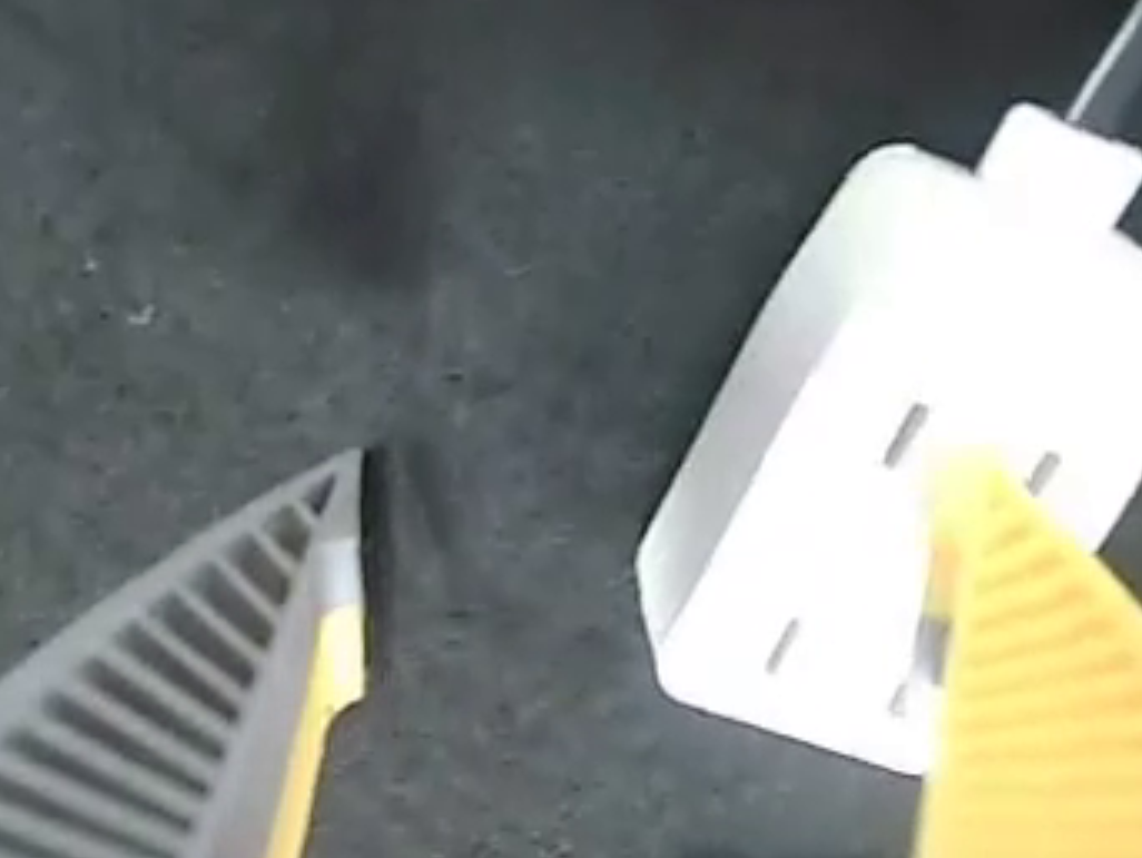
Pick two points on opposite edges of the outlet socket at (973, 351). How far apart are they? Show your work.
Actual size ≈ 5.3 cm
Opposite edges: (774, 733), (1090, 130)
Size in the image = √((1090 - 774)² + (733 - 130)²) = 681 px
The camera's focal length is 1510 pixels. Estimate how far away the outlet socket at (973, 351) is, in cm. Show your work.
Distance from the camera = focal length · actual size / size in the image = 1510 · 5.3 / 681 = 11.8 cm
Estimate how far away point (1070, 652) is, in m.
0.102
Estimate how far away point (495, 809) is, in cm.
14.2
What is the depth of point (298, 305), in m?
0.119
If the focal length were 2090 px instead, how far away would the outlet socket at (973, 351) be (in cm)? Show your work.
Distance from the camera = focal length · actual size / size in the image = 2090 · 5.3 / 681 = 16.3 cm
